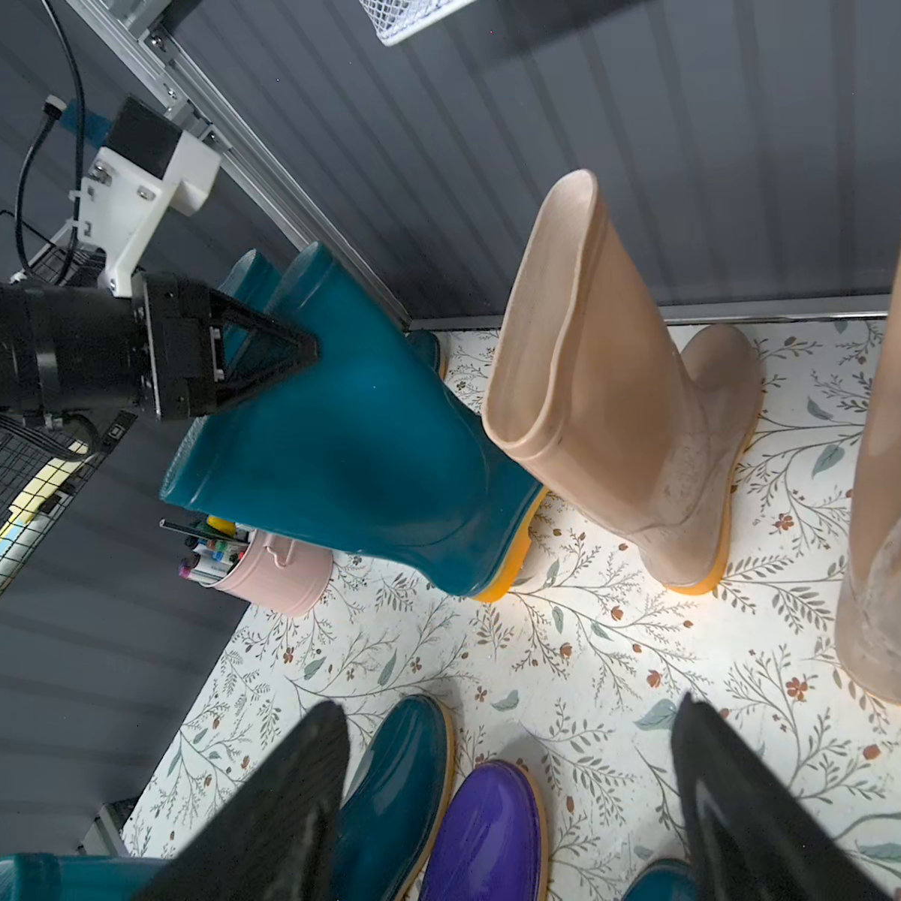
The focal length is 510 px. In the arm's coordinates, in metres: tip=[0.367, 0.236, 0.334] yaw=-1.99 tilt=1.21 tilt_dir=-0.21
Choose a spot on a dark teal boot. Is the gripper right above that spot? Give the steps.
Dark teal boot: pixel (356, 460)
Spot straight below the gripper: (764, 844)
Offset right in the picture ≈ -0.188 m
Offset up in the picture ≈ 0.195 m
Picture right, in the arm's axes = (cos(yaw), sin(yaw)) = (cos(-1.99), sin(-1.99)) = (-0.407, -0.913)
Picture up, in the arm's axes = (-sin(yaw), cos(yaw)) = (0.913, -0.407)
Move = offset right · picture right + offset up · picture up = -0.188 · (-0.407, -0.913) + 0.195 · (0.913, -0.407) = (0.255, 0.092) m
New position = tip + move = (0.367, 0.236) + (0.255, 0.092) = (0.622, 0.328) m
Distance to move = √(0.255² + 0.092²) = 0.271 m
Lined up (within 0.02 m)? 0.271 ≥ 0.02, so no
